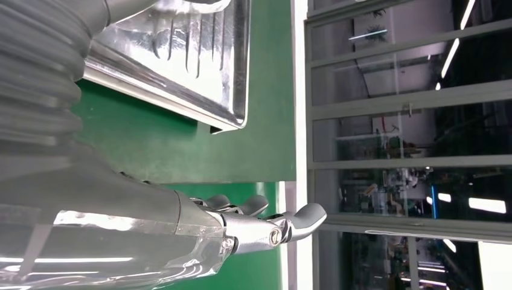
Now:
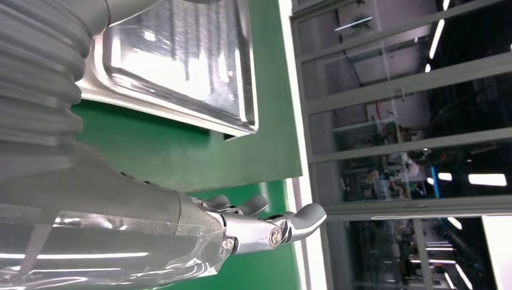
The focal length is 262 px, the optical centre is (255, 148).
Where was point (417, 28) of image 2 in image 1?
[431, 44]
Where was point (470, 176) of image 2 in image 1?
[470, 200]
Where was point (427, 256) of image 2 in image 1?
[417, 275]
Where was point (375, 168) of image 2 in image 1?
[374, 182]
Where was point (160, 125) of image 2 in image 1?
[143, 110]
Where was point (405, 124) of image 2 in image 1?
[410, 140]
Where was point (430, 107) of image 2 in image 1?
[437, 126]
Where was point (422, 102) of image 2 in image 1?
[429, 120]
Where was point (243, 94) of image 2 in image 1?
[234, 85]
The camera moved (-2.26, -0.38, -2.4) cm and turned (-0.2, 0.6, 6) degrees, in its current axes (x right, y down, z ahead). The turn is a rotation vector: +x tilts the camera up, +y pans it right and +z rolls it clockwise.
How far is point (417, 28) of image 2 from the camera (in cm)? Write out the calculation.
In image 1: (431, 44)
Lens distortion: small
With the camera's turn undone = (431, 44) rotated by (0.2, -0.6, -6) degrees = (416, 26)
Parallax in y = 26 - 28 = -2 px, too small to triangulate
Depth by eye ~ 262.1 cm
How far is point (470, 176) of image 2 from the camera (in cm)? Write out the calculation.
In image 1: (470, 200)
Lens distortion: small
With the camera's turn undone = (470, 200) rotated by (0.2, -0.6, -6) degrees = (469, 176)
Parallax in x = 469 - 470 = -1 px, too small to triangulate
Depth by eye ~ 238.6 cm
